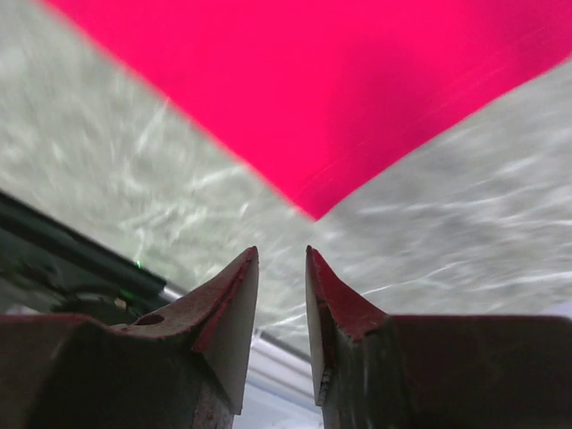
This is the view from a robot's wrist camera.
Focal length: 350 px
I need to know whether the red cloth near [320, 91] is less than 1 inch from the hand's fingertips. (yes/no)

No.

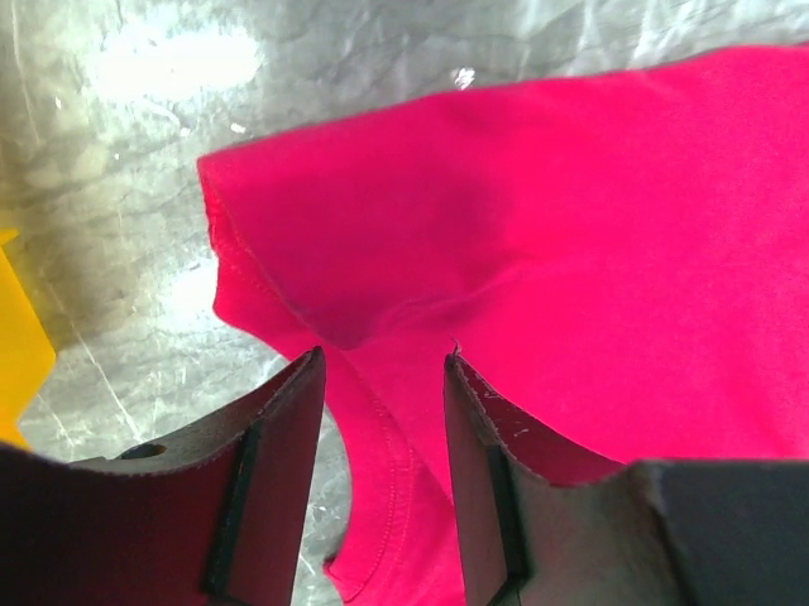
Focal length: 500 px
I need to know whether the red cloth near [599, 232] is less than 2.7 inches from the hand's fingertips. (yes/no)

No.

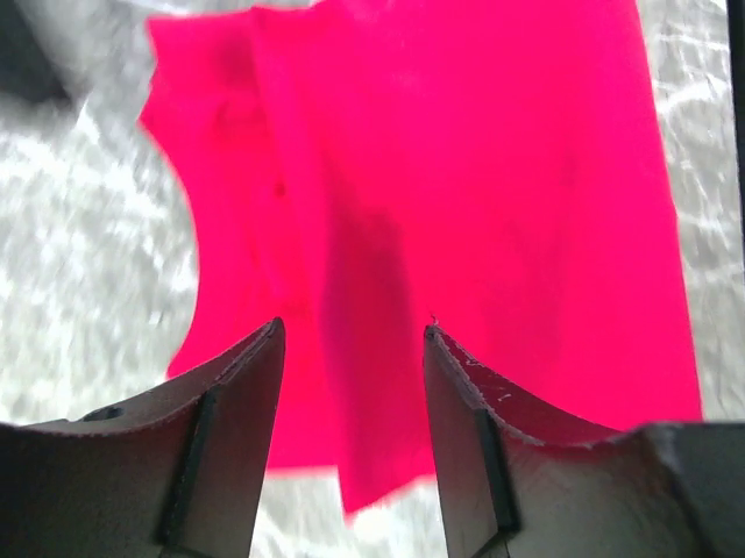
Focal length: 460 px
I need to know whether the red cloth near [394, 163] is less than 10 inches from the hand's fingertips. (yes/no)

Yes.

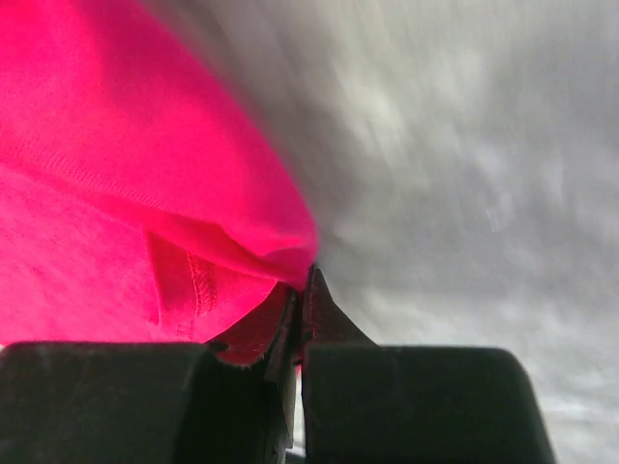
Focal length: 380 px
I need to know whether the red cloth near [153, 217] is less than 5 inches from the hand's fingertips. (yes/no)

Yes.

